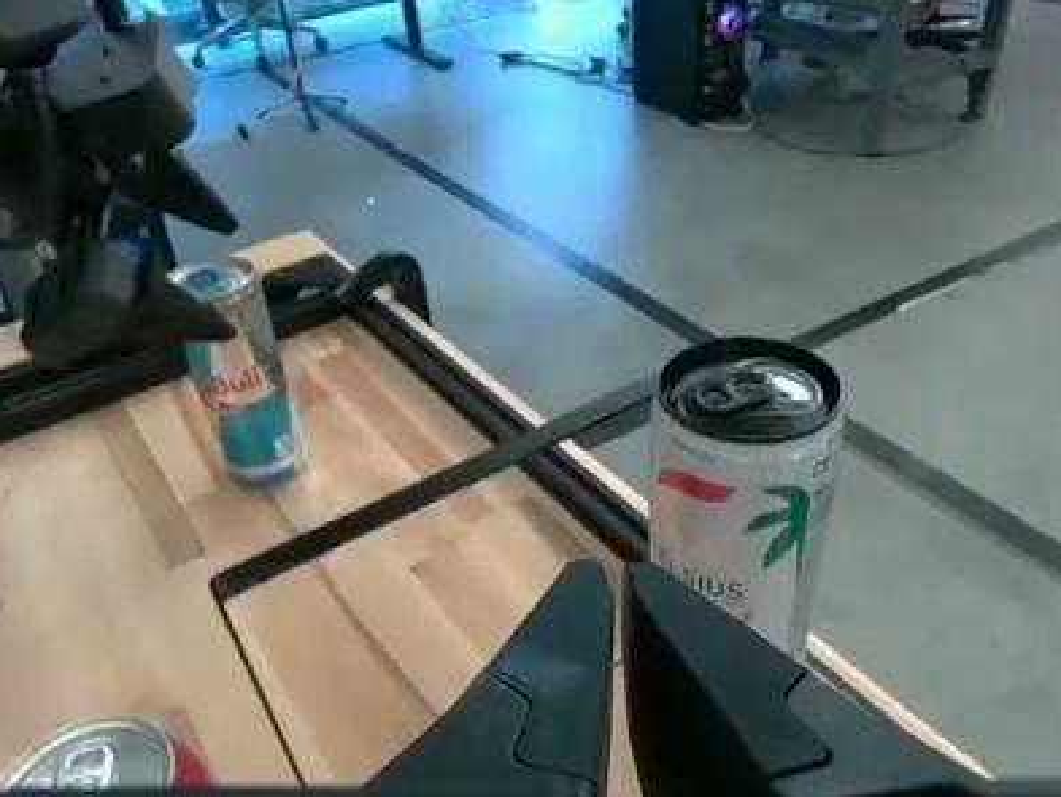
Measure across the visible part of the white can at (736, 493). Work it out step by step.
Physical size ≈ 5.1 cm
Edge pixels: (655, 482), (828, 507)
Apparent size = √((828 − 655)² + (507 − 482)²) = 175 px
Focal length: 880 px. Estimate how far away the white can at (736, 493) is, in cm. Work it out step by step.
Depth = focal length × physical size / apparent size = 880 × 5.1 / 175 = 25.6 cm
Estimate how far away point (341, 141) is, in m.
3.55
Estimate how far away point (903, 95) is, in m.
3.41
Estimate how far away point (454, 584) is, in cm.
47.9
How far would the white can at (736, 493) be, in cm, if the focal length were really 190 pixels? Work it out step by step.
Depth = focal length × physical size / apparent size = 190 × 5.1 / 175 = 5.5 cm
